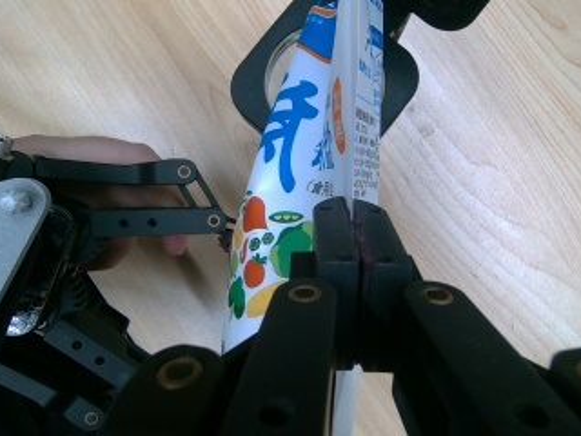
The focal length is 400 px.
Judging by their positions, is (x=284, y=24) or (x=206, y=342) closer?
(x=284, y=24)

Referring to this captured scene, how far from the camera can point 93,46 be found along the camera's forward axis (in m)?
0.276

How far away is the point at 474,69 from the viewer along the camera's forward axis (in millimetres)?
262

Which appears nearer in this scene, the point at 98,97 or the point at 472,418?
the point at 472,418

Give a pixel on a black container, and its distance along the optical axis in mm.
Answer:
(256, 82), 187 mm

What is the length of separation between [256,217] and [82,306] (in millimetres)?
77

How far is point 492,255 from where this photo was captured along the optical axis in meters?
0.259

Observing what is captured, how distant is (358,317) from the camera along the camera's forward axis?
0.276 feet

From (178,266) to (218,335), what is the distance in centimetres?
5.3

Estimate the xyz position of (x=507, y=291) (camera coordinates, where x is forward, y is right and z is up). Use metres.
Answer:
(0.258, 0.147, -0.050)

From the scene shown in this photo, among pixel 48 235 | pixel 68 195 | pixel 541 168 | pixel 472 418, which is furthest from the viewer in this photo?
pixel 541 168

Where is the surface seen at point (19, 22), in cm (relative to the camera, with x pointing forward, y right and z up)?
(28.0, -18.5, 13.4)

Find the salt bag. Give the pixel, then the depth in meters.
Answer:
[293,155], 0.158 meters

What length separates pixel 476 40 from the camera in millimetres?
262

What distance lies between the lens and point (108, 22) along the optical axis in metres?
0.276

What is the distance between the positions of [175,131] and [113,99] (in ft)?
0.158

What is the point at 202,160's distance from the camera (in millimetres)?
270

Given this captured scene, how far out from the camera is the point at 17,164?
0.500 feet

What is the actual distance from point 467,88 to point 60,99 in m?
0.277
